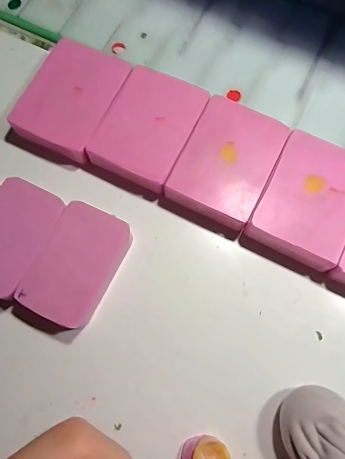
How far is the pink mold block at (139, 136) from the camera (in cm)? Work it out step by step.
Opposite edges: (171, 76), (120, 176)
Real size: about 7.7 cm
Size in the image = sqrt((171 - 120)^2 + (176 - 76)^2) = 112 px
Focal length: about 370 px
Depth = focal length * real size / size in the image = 370 * 7.7 / 112 = 25.4 cm
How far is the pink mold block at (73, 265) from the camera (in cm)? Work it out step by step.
Opposite edges: (105, 212), (45, 320)
Real size: about 7.6 cm
Size in the image = sqrt((105 - 45)^2 + (320 - 212)^2) = 124 px
Depth = focal length * real size / size in the image = 370 * 7.6 / 124 = 22.7 cm
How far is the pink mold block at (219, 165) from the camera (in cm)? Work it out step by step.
Opposite edges: (252, 109), (199, 213)
Real size: about 7.8 cm
Size in the image = sqrt((252 - 199)^2 + (213 - 109)^2) = 117 px
Depth = focal length * real size / size in the image = 370 * 7.8 / 117 = 24.7 cm
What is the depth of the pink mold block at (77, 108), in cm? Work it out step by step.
Opposite edges: (91, 47), (41, 146)
Real size: about 7.7 cm
Size in the image = sqrt((91 - 41)^2 + (146 - 47)^2) = 111 px
Depth = focal length * real size / size in the image = 370 * 7.7 / 111 = 25.7 cm
